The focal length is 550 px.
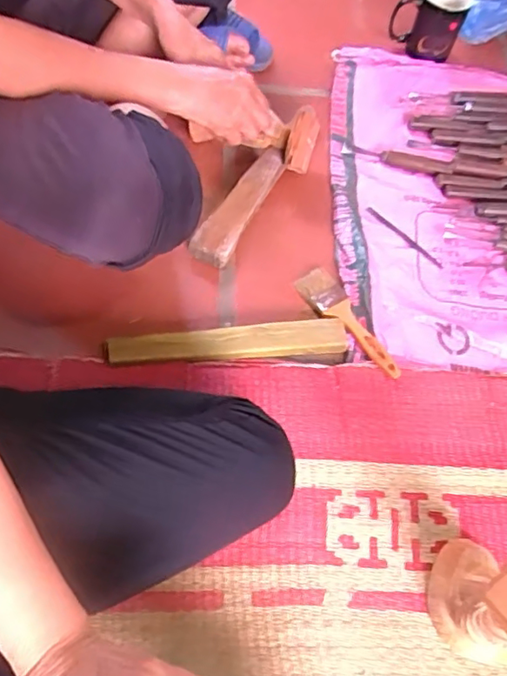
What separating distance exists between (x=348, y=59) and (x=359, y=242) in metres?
0.372

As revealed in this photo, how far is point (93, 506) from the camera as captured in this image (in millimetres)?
413

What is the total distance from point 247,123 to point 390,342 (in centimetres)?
32.1

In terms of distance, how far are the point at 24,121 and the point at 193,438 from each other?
1.083 feet

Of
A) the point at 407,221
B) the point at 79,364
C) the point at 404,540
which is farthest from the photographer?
the point at 407,221

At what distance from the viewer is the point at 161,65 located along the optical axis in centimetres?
66.4

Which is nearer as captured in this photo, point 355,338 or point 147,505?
point 147,505

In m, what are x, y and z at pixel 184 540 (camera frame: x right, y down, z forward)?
(-0.057, 0.165, 0.430)

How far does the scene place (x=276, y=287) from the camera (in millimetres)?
719

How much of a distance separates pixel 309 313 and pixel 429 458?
22.6cm

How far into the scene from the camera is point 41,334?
65.4 cm

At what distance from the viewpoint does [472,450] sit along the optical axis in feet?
2.057

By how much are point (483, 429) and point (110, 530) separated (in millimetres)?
440

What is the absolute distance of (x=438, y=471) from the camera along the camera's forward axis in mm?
610

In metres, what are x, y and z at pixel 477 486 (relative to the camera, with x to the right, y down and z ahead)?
(0.243, 0.166, 0.602)

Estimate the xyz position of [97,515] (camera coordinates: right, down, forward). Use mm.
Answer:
(-122, 139, 413)

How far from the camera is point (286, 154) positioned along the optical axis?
768 millimetres

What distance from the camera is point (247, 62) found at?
0.863 metres

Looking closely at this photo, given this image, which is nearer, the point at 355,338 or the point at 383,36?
the point at 355,338

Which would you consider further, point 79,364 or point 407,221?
point 407,221

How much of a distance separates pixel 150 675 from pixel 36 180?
1.361 feet

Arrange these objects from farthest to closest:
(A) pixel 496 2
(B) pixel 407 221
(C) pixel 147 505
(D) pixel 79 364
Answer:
(A) pixel 496 2 → (B) pixel 407 221 → (D) pixel 79 364 → (C) pixel 147 505

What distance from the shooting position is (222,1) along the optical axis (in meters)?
0.803
